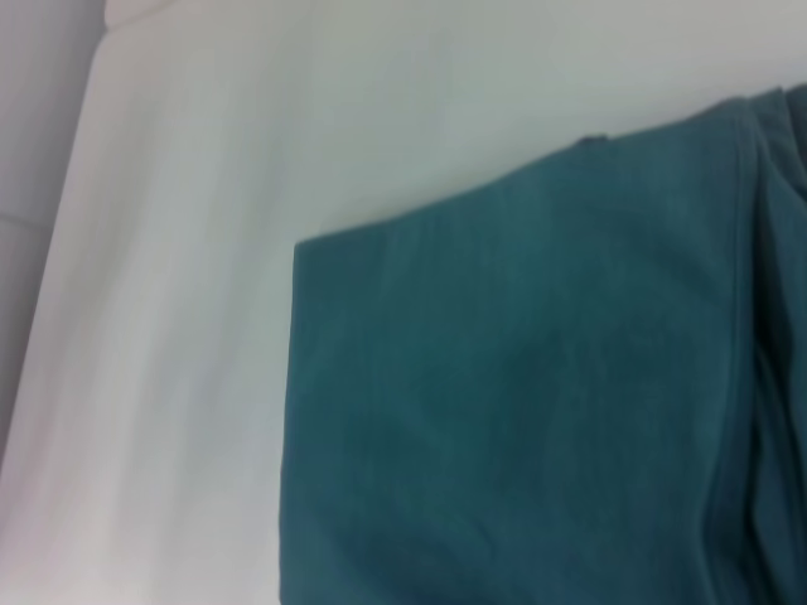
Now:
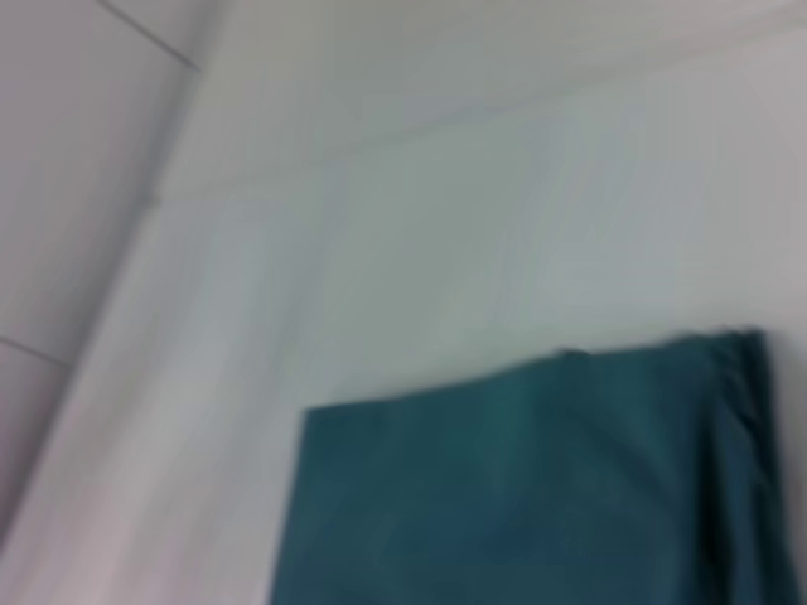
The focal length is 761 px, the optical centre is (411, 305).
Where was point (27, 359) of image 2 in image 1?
[3, 228]
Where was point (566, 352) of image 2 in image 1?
[585, 139]
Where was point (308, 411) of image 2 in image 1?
[299, 245]
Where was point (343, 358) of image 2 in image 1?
[333, 182]
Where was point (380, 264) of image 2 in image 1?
[358, 69]
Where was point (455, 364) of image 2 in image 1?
[458, 172]
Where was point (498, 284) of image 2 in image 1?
[497, 71]
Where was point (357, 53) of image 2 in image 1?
out of view
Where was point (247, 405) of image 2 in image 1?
[239, 246]
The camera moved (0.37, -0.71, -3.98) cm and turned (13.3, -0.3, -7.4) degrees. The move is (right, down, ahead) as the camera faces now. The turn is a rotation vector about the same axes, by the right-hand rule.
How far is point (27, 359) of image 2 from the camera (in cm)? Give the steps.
Match in image 1: (3, 228)
Lens distortion: small
With the camera's turn undone = (3, 228) rotated by (-13.3, 0.3, 7.4) degrees = (12, 353)
Disparity in x = 12 - 27 = -15 px
Pixels from centre = 12 - 411 = -399 px
Depth = (focal length * move right - pixels from centre * move ahead) / disparity = (761 * 0.37 - (-399) * (-3.98)) / (-15) = (281.57 - 1588.02) / (-15) = -1306.45 / (-15) = 87.1 cm
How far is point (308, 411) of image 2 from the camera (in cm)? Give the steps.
Match in image 1: (299, 245)
Lens distortion: small
With the camera's turn undone = (299, 245) rotated by (-13.3, 0.3, 7.4) degrees = (300, 408)
Disparity in x = 300 - 308 = -8 px, too small to triangulate
Estimated depth: about 50.4 cm
